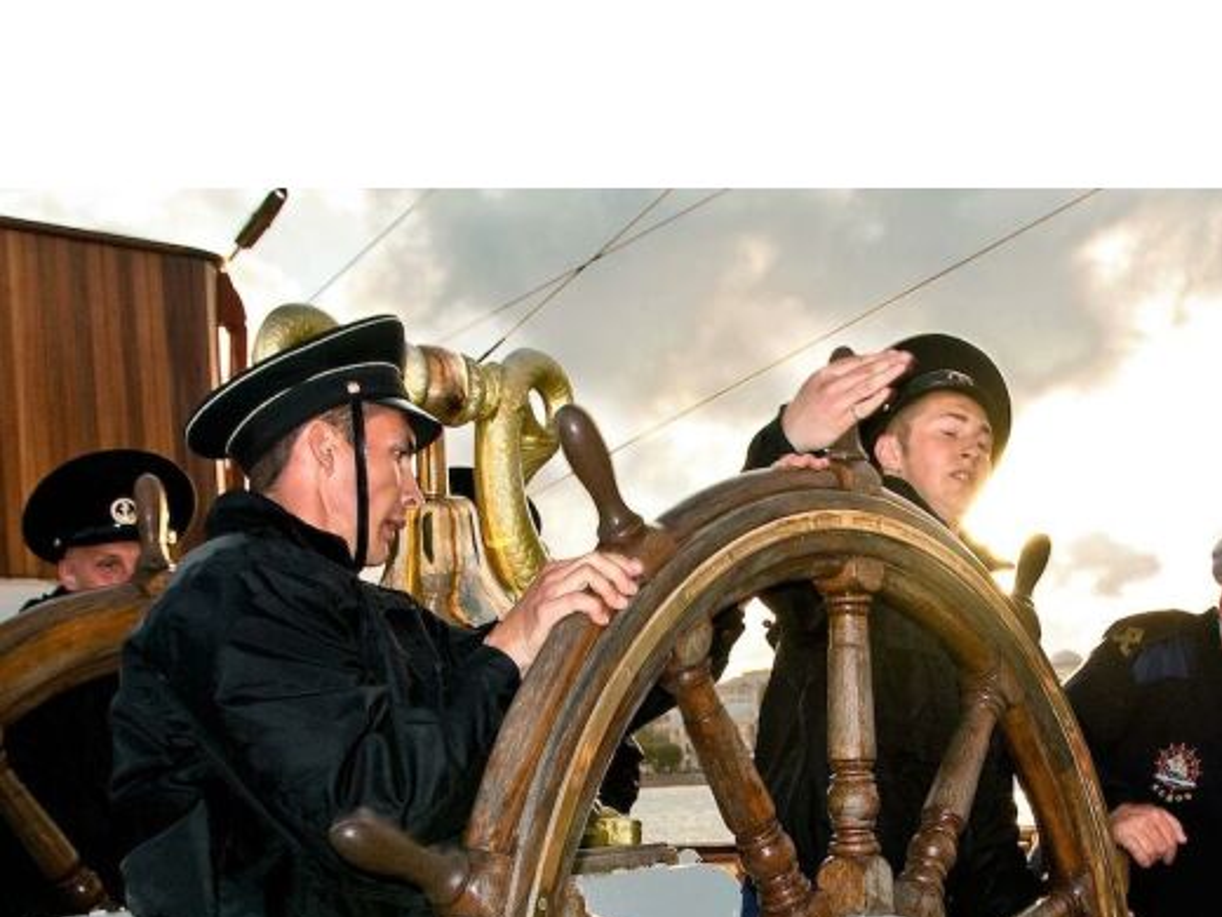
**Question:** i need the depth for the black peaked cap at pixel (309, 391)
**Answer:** Approx. 3.13 m

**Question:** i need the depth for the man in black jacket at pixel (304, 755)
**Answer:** Approx. 2.78 m

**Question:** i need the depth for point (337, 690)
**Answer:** Approx. 2.82 m

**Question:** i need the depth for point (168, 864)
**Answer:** Approx. 3.02 m

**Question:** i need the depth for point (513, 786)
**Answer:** Approx. 2.67 m

